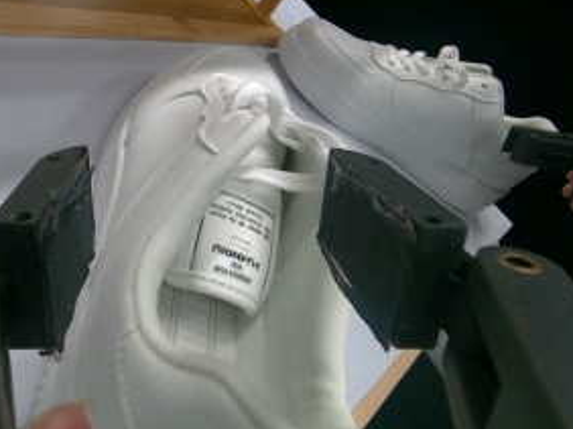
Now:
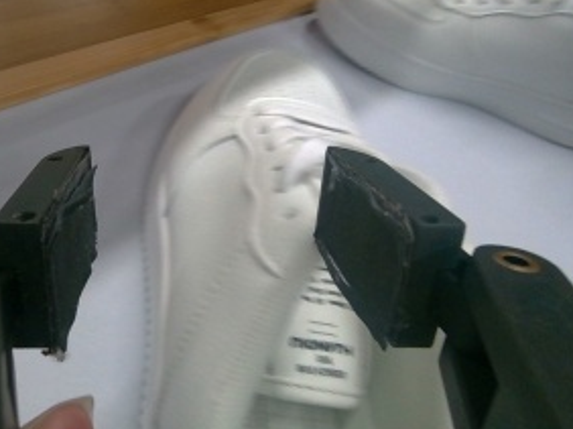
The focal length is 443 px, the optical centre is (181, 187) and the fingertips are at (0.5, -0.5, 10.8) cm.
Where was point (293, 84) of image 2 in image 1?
[251, 74]
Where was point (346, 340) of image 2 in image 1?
[256, 256]
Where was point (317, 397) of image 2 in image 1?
[226, 293]
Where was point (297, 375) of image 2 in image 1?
[214, 273]
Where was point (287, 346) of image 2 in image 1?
[210, 250]
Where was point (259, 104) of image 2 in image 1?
[222, 76]
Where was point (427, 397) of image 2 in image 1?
[310, 296]
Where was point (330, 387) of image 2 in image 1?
[237, 287]
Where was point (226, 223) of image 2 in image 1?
[176, 149]
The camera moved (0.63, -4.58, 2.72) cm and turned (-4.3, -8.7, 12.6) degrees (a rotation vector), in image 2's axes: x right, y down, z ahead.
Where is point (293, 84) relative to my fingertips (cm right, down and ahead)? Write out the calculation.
Match in image 1: (251, 74)
Lens distortion: small
Without the rotation = (251, 74) rotated by (4.3, 8.7, -12.6) degrees = (292, 13)
Shift in y = 13 - 84 = -71 px
Pixels from centre = 13 - 187 = -174 px
Depth = (focal length × move down - pixels from centre × move ahead) / shift = (443 × (-4.58) - (-174) × 2.72) / (-71) = (-2028.94 - (-473.28)) / (-71) = -1555.66 / (-71) = 21.9 cm
Right of the camera = (x - centre x) × depth / focal length = (293 - 181) × 21.9 / 443 = 5.5 cm
Down from the camera = (y - centre y) × depth / focal length = (84 - 187) × 21.9 / 443 = -5.1 cm
Offset = (right, down, depth) - fingertips = (5.5, -5.1, 21.9) - (0.5, -0.5, 10.8) = (5.0, -4.6, 11.1) cm
Between the fingers? no
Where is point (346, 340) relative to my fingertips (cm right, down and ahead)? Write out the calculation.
Match in image 1: (256, 256)
Lens distortion: small
Without the rotation = (256, 256) rotated by (4.3, 8.7, -12.6) degrees = (336, 198)
Shift in y = 198 - 340 = -142 px
Pixels from centre = 198 - 187 = 11 px
Depth = (focal length × move down - pixels from centre × move ahead) / shift = (443 × (-4.58) - 11 × 2.72) / (-142) = (-2028.94 - 29.92) / (-142) = -2058.86 / (-142) = 14.5 cm
Right of the camera = (x - centre x) × depth / focal length = (346 - 181) × 14.5 / 443 = 5.4 cm
Down from the camera = (y - centre y) × depth / focal length = (340 - 187) × 14.5 / 443 = 5.0 cm
Offset = (right, down, depth) - fingertips = (5.4, 5.0, 14.5) - (0.5, -0.5, 10.8) = (4.9, 5.5, 3.7) cm
Between the fingers? no
